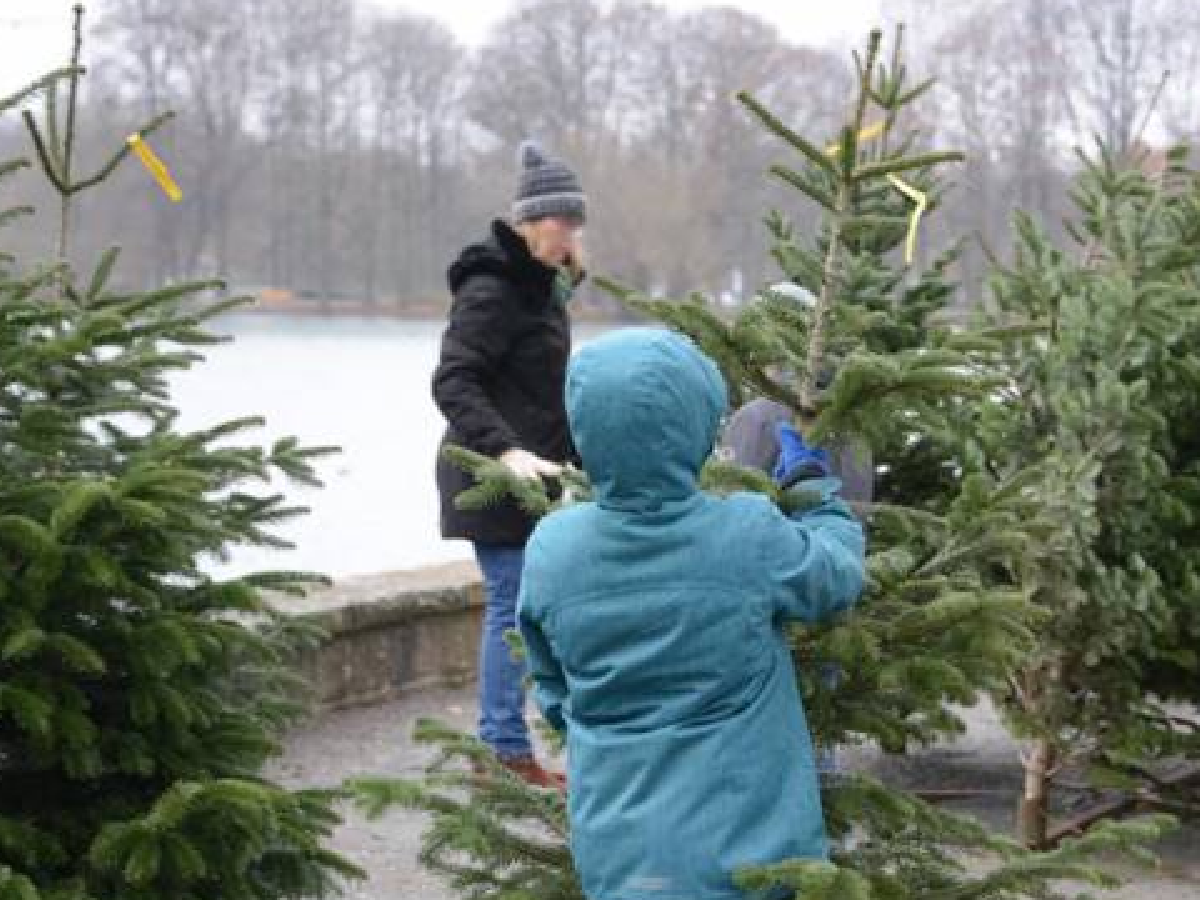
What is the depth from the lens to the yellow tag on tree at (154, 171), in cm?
658.6
